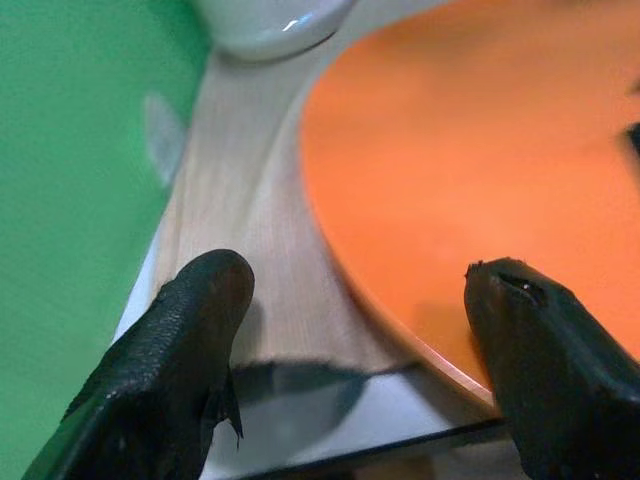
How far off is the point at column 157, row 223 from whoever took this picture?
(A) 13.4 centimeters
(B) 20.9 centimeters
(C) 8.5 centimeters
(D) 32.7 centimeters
(B)
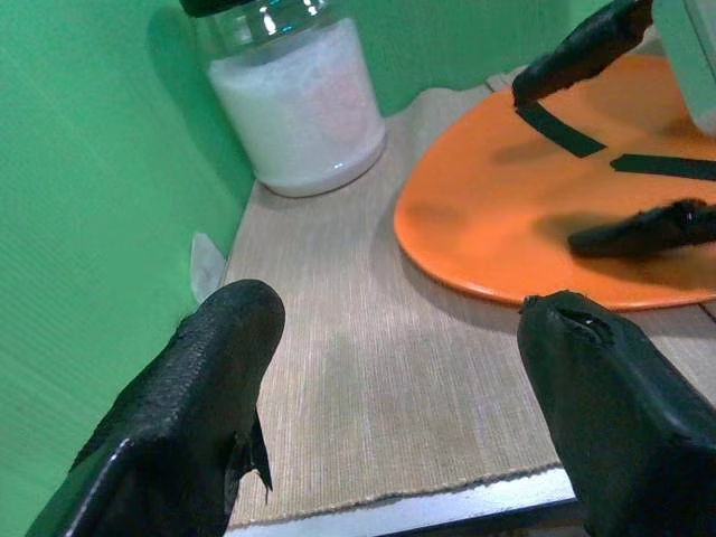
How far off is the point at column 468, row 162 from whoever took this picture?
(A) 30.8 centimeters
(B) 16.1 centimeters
(A)
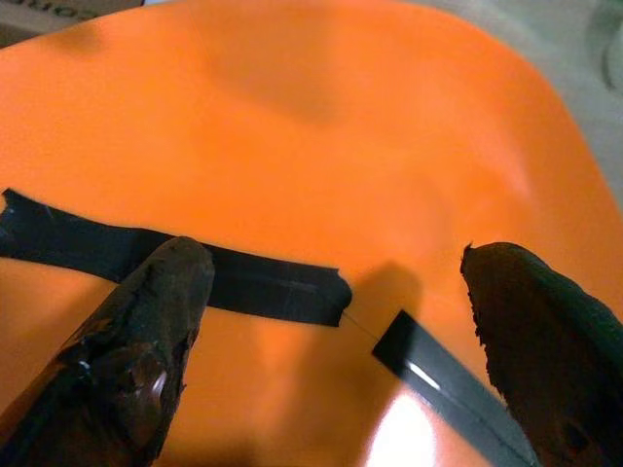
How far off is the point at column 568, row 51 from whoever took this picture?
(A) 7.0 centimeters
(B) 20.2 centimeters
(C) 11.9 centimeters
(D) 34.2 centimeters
(B)
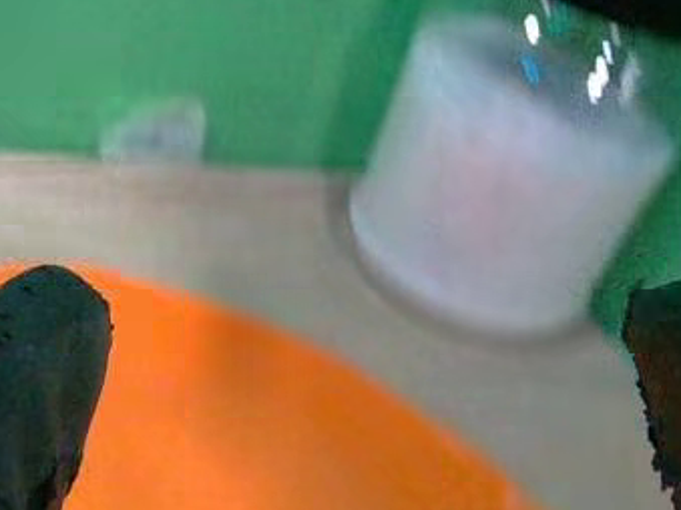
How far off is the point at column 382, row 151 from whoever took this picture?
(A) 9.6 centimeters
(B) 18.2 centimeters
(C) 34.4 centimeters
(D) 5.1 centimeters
(C)
